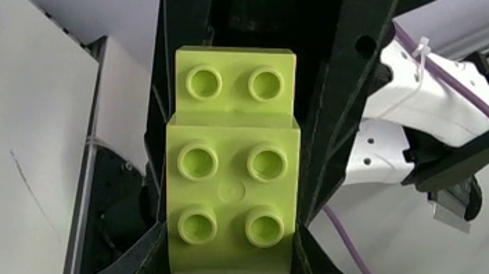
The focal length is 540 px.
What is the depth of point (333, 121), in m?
0.180
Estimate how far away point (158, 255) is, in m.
0.121
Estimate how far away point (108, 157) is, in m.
0.629
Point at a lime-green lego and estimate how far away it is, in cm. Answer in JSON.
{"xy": [232, 130], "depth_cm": 12.4}
